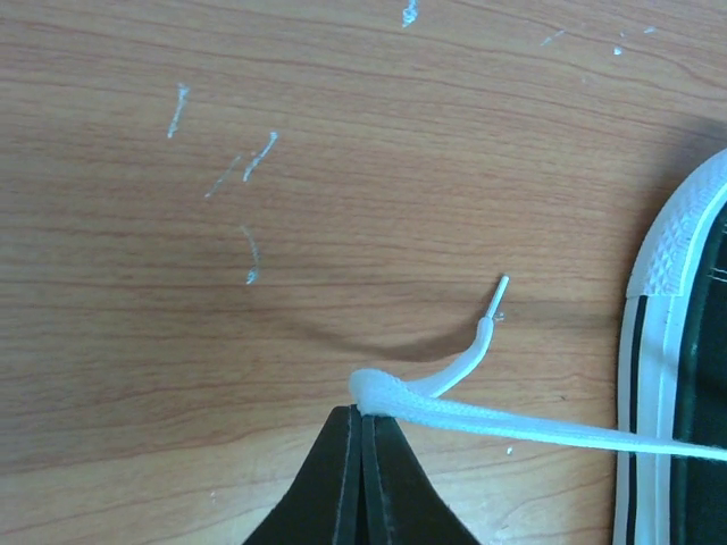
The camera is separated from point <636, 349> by 168 mm.
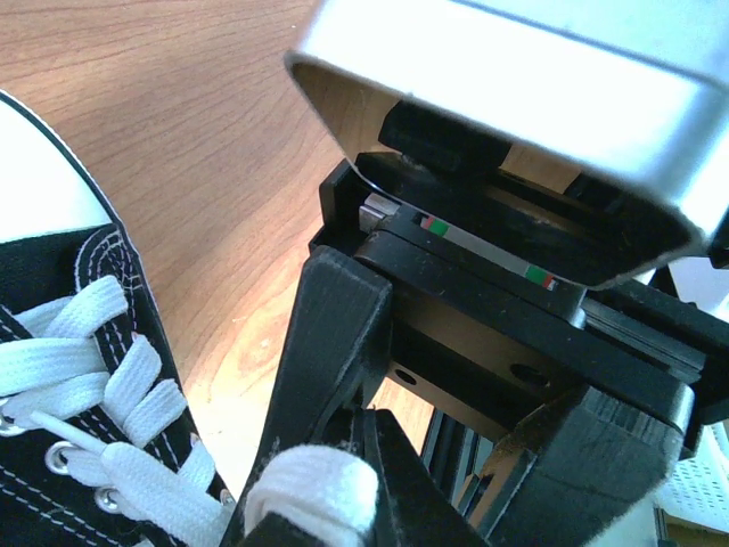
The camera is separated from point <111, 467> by 101 mm.
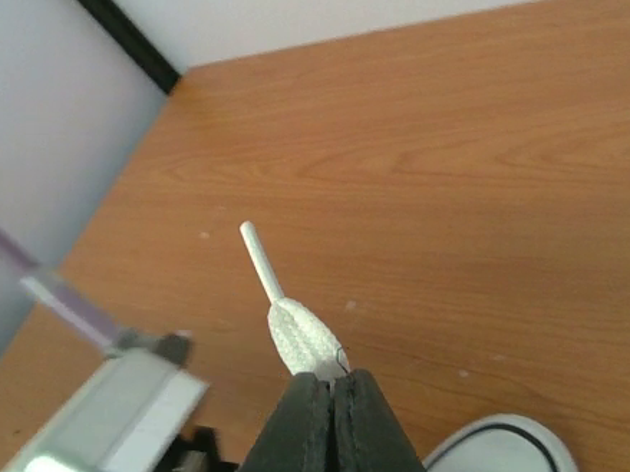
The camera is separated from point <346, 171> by 529 mm.
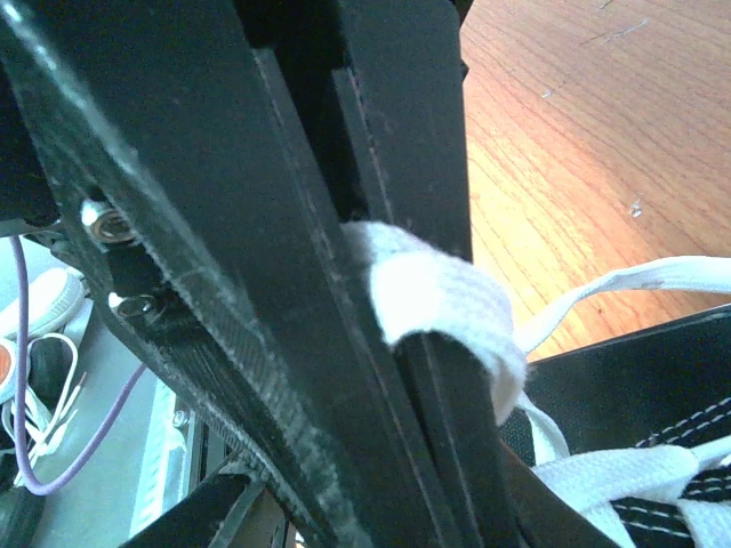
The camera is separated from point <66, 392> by 563 mm.
